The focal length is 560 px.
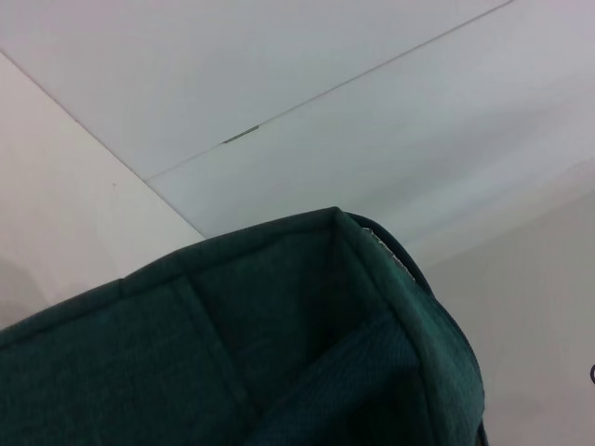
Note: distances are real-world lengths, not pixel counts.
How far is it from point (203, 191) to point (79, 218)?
278 mm

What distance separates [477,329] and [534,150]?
644mm

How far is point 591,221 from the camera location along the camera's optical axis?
154.7 centimetres

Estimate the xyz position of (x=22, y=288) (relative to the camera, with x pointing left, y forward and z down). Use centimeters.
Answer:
(14.9, 31.8, 3.5)

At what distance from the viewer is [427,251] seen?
1406mm

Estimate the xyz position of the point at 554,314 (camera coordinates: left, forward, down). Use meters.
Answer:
(-0.692, 1.505, 0.235)

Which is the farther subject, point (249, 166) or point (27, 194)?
point (249, 166)

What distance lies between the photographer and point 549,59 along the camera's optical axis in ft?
2.446

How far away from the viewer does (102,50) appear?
0.446m

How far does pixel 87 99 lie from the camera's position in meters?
0.488

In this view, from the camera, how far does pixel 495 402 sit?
1.475 meters

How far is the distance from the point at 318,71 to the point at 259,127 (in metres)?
0.093

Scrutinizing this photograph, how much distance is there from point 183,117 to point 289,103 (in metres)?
0.117

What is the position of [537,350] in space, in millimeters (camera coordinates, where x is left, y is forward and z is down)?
(-641, 1490, 327)

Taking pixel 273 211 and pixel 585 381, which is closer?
pixel 273 211

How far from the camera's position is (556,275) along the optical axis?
1529 millimetres

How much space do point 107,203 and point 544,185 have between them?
1062 millimetres

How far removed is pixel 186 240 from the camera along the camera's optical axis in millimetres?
720

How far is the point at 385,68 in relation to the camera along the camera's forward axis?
0.616m

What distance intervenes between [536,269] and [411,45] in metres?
1.127

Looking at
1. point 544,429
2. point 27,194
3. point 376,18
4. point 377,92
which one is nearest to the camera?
point 27,194

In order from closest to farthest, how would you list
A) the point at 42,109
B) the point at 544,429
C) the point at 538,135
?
the point at 42,109
the point at 538,135
the point at 544,429

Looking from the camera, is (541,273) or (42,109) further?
(541,273)
